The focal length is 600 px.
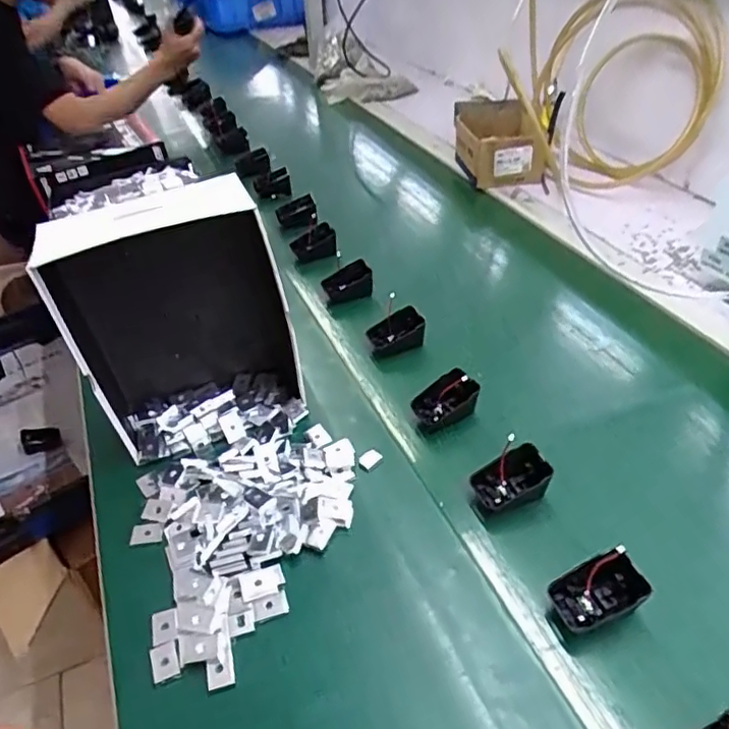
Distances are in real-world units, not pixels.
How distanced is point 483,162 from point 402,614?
820mm

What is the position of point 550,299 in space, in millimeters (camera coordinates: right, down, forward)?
(285, -99, 925)

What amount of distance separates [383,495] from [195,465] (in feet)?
0.624

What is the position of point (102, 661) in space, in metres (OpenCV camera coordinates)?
(-0.511, 0.578, 1.177)

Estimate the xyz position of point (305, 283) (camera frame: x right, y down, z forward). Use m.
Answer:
(-0.084, -0.116, 0.865)

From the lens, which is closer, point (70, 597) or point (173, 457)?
point (173, 457)

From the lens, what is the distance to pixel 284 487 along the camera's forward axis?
0.569 meters

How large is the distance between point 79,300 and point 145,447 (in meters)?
0.160

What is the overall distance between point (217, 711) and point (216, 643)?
0.046m

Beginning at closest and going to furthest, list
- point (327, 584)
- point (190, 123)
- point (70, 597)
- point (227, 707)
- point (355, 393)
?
point (227, 707) < point (327, 584) < point (355, 393) < point (70, 597) < point (190, 123)

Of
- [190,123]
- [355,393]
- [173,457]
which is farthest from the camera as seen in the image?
[190,123]

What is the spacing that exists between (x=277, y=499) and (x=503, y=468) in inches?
8.27

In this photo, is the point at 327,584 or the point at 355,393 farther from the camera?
the point at 355,393

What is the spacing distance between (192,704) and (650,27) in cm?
115.7

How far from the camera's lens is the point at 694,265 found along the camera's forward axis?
84.7 cm

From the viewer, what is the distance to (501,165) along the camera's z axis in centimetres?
103.0

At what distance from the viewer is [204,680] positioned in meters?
0.455

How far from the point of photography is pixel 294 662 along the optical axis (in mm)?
461

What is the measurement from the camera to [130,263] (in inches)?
22.90

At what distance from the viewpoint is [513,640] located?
1.498 ft

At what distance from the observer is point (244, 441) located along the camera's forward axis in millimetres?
618

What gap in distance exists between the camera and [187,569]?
1.697ft
